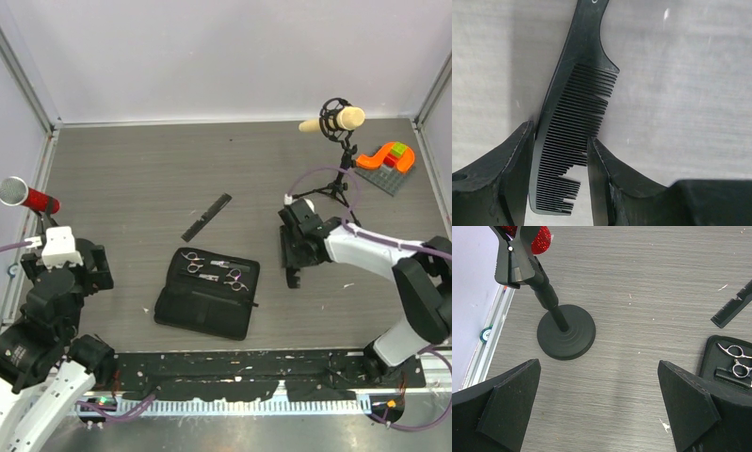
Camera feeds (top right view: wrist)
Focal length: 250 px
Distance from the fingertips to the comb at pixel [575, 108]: 0.9 inches.
